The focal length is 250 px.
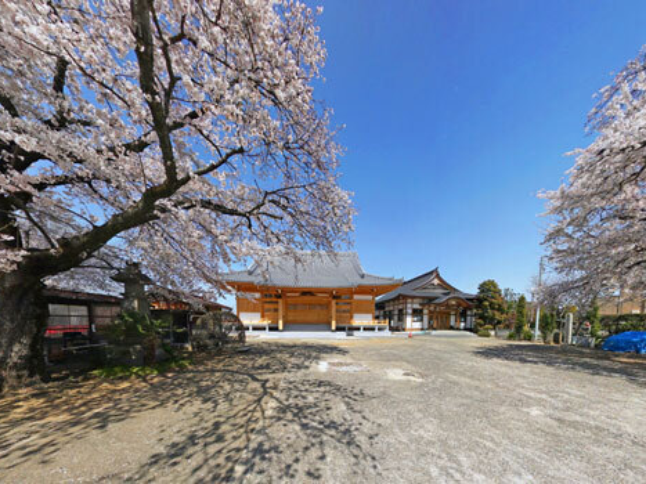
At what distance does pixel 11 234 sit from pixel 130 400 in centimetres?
393

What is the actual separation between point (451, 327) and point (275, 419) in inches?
924

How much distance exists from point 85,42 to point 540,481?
7.26 m

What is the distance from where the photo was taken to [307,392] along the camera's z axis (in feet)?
16.6

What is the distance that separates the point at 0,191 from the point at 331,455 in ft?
20.0

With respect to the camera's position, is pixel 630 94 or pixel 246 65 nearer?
pixel 246 65

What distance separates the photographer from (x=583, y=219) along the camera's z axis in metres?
8.06

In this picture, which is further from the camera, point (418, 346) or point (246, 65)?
point (418, 346)

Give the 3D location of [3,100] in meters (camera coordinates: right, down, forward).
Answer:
(-4.96, -2.21, 4.10)

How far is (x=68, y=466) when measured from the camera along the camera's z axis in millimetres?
2731

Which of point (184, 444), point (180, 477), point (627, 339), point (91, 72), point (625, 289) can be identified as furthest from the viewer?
point (627, 339)

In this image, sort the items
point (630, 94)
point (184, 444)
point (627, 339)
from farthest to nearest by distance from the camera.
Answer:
point (627, 339), point (630, 94), point (184, 444)

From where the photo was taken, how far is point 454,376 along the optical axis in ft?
21.1

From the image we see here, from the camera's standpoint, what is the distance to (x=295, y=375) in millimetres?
6301

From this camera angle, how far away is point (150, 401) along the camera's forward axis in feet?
14.7

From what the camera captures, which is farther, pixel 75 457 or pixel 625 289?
pixel 625 289

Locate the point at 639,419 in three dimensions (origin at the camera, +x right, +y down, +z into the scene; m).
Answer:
(5.13, 2.87, 3.88)

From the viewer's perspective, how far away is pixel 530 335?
16996 mm

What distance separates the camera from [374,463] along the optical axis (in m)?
2.77

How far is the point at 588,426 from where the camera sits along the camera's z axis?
12.0 feet

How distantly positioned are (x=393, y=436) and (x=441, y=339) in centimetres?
1524

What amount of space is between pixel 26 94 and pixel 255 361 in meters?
7.58

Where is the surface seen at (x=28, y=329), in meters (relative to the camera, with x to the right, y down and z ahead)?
(-5.65, 1.70, 5.05)
